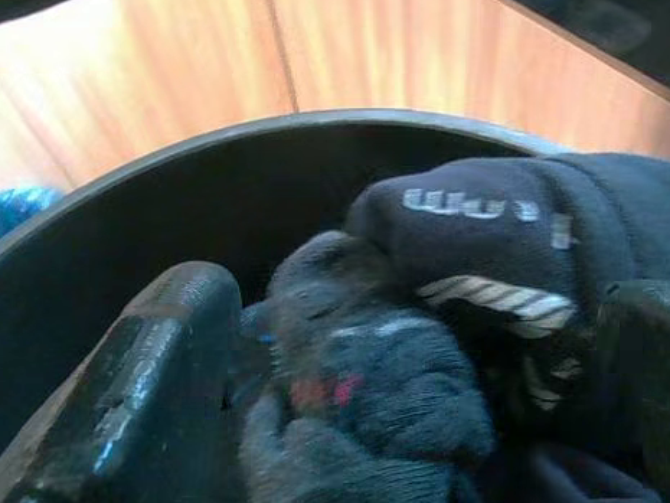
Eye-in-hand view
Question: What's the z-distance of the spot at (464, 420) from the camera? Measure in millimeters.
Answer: 120 millimeters.

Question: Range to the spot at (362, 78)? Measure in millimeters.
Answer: 986 millimeters.

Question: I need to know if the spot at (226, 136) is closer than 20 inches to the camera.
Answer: Yep.

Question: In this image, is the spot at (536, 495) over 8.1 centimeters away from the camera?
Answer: Yep.

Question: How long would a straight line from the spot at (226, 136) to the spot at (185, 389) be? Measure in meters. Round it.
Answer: 0.19 meters.

